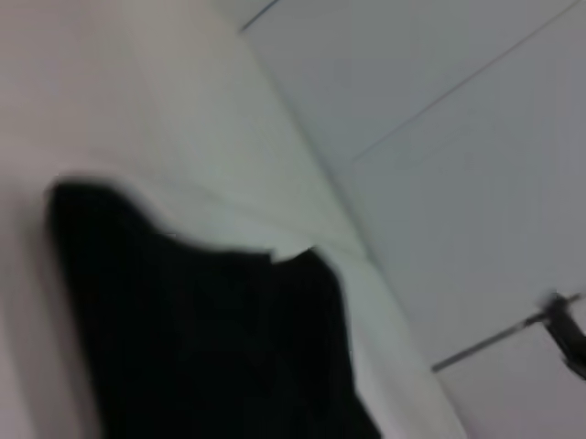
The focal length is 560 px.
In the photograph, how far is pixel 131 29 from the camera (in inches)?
25.07

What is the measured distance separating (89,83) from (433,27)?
67.1cm

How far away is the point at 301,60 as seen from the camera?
1.085m

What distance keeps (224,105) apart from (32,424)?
0.571m

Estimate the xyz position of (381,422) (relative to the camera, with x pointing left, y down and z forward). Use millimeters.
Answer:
(-96, 203, 572)

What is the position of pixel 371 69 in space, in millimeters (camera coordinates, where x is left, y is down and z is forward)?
(-152, -277, 1007)

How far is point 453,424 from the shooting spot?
0.782 m

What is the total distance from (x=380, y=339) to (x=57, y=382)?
520 millimetres

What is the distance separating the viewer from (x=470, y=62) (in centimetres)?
91.5

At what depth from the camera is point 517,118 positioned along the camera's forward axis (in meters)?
0.864

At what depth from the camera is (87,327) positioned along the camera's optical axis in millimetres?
303

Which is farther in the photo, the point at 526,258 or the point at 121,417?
the point at 526,258

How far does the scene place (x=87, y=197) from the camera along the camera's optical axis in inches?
13.25

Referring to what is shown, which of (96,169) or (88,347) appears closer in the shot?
(88,347)

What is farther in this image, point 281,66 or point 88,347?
point 281,66

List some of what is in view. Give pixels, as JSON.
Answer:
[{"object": "shirt", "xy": [211, 338]}]

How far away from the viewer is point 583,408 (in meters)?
0.762
